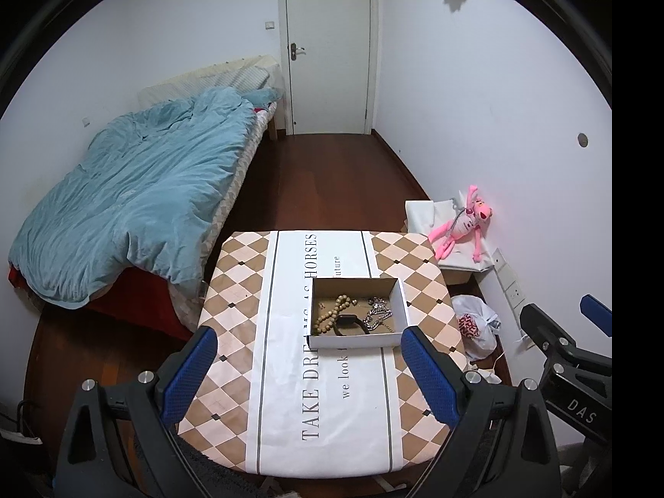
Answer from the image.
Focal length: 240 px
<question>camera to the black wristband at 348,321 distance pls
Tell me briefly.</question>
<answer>About 0.440 m.</answer>
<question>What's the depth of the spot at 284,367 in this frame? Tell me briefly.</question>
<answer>0.403 m from the camera.</answer>
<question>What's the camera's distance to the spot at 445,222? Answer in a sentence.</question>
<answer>Its depth is about 1.008 m.</answer>
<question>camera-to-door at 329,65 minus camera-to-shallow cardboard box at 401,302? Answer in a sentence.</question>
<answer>The door at 329,65 is farther by 1.290 m.</answer>
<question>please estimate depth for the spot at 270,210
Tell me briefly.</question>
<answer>Roughly 1.442 m.</answer>
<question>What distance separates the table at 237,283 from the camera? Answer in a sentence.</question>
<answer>The table at 237,283 sits about 0.528 m away.</answer>
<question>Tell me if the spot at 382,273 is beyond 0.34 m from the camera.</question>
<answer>Yes.</answer>
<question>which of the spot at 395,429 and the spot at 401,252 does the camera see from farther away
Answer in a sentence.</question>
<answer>The spot at 401,252 is the more distant one.</answer>
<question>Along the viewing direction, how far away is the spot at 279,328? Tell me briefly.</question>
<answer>Roughly 0.455 m.</answer>
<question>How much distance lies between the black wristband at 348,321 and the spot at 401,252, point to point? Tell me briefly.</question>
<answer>About 0.260 m.</answer>
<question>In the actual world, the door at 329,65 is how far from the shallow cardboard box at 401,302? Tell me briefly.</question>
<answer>Close to 2.362 m.</answer>
